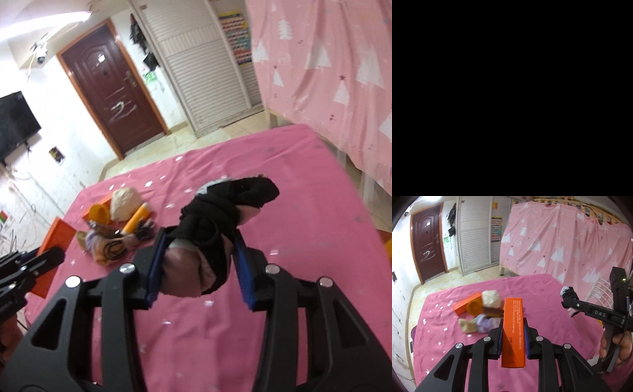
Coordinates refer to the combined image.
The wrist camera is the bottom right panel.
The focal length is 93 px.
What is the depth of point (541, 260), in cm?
115.1
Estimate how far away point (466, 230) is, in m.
1.279
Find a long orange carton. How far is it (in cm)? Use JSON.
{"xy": [513, 331], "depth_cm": 9.4}
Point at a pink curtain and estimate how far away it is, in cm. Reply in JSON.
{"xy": [565, 246], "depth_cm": 84.9}
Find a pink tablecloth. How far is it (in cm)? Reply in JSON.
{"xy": [437, 331], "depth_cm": 16.3}
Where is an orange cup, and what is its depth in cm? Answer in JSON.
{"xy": [474, 308], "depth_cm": 20.8}
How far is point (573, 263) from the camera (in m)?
0.864
